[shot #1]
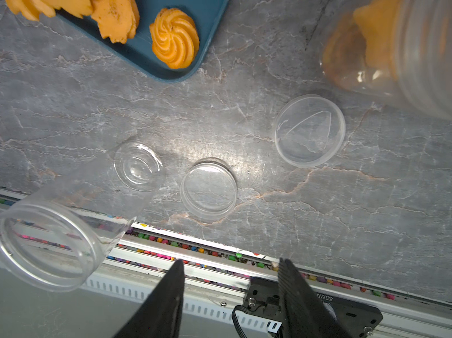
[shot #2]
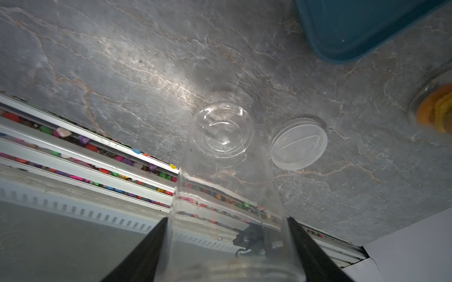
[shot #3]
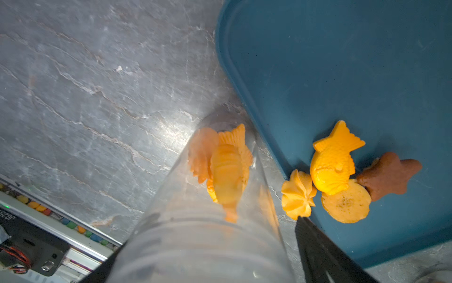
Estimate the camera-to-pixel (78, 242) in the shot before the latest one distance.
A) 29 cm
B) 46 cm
A)
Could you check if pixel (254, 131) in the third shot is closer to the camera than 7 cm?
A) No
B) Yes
A)
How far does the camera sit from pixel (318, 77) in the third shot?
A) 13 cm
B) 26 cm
A)
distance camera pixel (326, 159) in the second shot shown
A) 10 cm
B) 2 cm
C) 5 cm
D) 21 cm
D)
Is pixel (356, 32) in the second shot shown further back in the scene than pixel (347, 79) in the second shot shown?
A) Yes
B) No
B)
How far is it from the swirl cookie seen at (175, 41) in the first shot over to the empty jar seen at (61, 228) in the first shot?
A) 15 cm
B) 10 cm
A)
